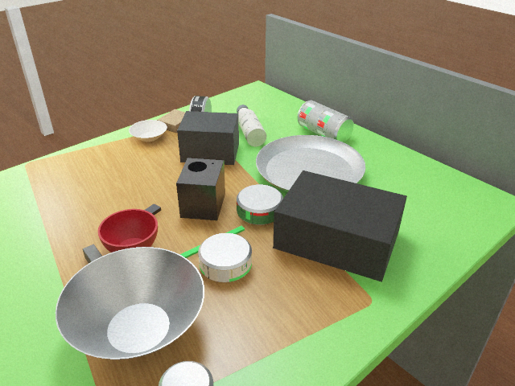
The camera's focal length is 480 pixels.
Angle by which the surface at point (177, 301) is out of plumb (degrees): 41
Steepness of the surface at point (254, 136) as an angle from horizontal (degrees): 90
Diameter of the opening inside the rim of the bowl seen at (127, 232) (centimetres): 8.8
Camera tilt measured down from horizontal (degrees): 36
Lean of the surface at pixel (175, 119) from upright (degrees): 89
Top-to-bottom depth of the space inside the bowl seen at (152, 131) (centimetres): 2.1
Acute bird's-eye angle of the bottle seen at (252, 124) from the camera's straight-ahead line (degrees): 15
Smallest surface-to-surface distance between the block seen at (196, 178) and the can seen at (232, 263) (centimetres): 7.2
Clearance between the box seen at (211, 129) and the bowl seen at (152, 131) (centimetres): 5.3
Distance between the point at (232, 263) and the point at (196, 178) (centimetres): 18.5
